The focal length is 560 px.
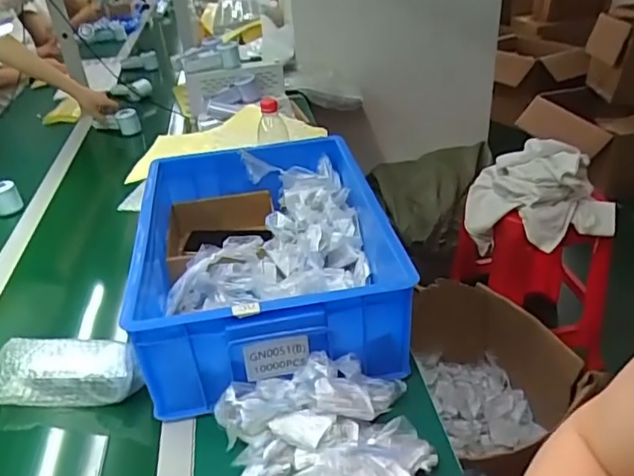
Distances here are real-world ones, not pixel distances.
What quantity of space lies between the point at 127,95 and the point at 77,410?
4.037 ft

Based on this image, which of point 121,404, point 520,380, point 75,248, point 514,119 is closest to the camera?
point 121,404

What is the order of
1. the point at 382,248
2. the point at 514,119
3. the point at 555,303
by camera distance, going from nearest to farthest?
1. the point at 382,248
2. the point at 555,303
3. the point at 514,119

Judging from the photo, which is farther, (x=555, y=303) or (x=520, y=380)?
(x=555, y=303)

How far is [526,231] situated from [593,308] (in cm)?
38.1

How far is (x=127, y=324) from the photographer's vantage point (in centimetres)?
62.0

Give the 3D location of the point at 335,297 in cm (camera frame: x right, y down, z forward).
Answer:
(2.1, 6.8, 64.2)

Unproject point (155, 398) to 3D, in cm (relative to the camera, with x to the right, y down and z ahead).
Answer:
(-19.8, 19.7, 69.2)

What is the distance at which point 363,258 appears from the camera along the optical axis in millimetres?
853

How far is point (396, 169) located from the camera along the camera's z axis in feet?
6.68

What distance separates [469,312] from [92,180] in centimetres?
111.8

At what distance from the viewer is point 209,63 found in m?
1.45

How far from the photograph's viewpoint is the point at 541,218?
1.37 metres

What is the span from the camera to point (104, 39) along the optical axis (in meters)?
2.49

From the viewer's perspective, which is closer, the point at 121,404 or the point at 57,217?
the point at 121,404

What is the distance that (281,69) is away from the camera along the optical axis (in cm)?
153.4

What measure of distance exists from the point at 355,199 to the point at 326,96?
82.5 cm

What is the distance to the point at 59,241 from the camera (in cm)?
155.3

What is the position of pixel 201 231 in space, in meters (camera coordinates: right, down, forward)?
(-0.216, -0.012, 1.050)

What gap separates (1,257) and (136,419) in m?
0.50

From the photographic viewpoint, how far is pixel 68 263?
5.208 ft

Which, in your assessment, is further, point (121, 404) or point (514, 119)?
point (514, 119)

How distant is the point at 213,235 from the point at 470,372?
839 mm
